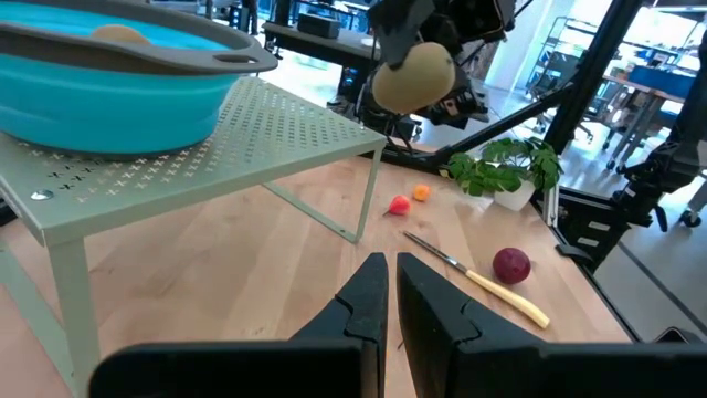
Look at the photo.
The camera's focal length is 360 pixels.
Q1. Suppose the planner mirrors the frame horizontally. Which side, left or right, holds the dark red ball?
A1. left

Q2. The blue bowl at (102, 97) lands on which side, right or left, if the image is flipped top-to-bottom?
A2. left

